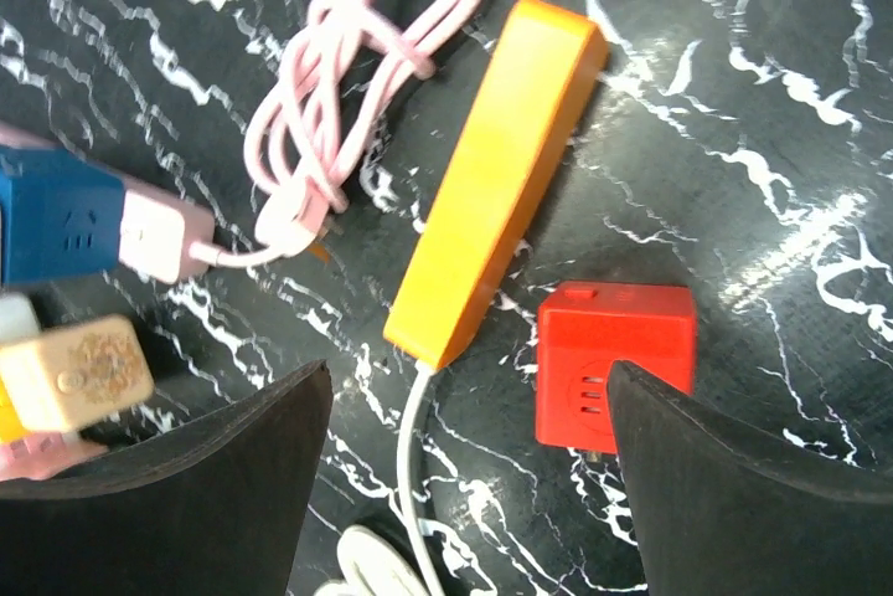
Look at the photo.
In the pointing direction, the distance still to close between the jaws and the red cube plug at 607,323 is 0.044 m.
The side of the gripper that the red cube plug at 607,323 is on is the right.
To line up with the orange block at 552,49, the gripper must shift right.
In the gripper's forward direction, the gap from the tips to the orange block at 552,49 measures 0.118 m.
